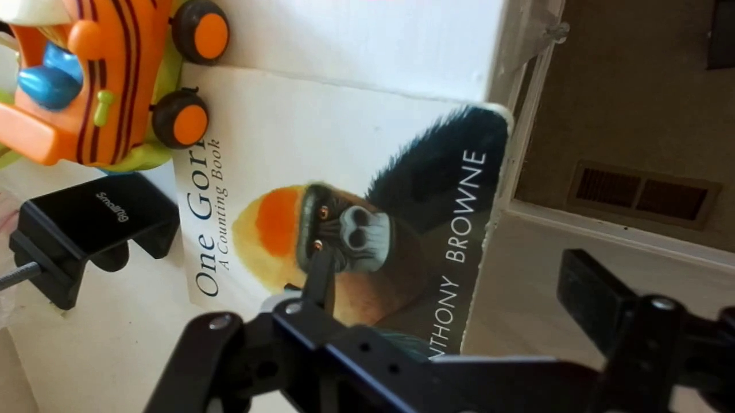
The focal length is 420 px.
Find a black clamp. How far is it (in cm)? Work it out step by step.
Pixel: (97, 218)
Edges: (69, 187), (116, 270)
Span in the image = sqrt((116 - 69)^2 + (270 - 187)^2) = 95 px
Actual span ≈ 5.9 cm
Depth = focal length * actual span / span in the image = 420 * 5.9 / 95 = 26.1 cm
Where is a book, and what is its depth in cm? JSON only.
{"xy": [355, 230], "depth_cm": 21.7}
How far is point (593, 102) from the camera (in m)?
1.120
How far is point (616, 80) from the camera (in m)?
1.080
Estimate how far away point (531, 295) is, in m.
0.946
